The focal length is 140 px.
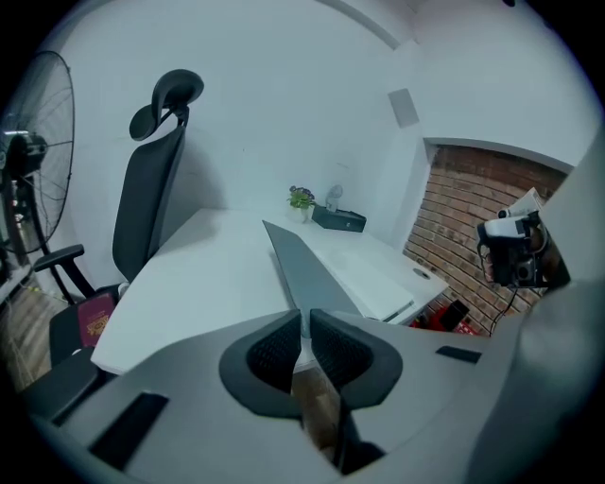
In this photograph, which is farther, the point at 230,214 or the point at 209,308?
the point at 230,214

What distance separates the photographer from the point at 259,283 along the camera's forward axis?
22.1 cm

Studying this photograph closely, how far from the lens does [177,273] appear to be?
0.602ft

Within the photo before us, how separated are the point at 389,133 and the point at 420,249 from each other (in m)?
0.742

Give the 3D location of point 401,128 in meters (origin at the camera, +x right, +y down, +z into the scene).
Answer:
(0.617, -0.704, 0.652)

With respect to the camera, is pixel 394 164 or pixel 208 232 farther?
pixel 394 164

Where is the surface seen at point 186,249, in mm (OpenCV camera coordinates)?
(-239, 19, 247)

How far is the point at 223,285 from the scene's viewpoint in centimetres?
19.4

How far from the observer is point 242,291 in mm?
195

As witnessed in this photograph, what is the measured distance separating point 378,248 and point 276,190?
0.492 m

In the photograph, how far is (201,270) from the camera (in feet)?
0.684

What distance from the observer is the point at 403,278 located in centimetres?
33.5

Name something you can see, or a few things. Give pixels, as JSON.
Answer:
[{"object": "cover", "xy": [302, 270]}]

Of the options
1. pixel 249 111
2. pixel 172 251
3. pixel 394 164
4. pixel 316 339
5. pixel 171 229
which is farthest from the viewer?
pixel 394 164

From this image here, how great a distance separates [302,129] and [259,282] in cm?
62.9

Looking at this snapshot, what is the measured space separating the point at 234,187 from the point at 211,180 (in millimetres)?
100

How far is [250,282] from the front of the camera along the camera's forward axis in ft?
0.717

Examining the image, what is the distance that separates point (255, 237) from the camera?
1.224 feet
